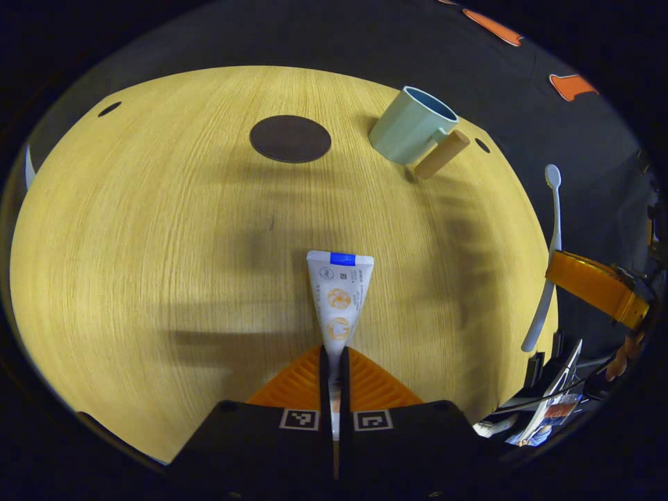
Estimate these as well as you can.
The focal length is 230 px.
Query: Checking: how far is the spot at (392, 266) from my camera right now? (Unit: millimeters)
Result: 209 mm
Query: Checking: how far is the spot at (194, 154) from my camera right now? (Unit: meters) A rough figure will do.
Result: 0.18 m
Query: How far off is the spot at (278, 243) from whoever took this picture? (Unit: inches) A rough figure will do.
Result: 7 in
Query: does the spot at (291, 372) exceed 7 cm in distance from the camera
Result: Yes
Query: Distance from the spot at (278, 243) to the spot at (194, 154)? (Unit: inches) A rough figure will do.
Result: 6 in
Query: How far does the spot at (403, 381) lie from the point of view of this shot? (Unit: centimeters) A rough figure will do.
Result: 17 cm
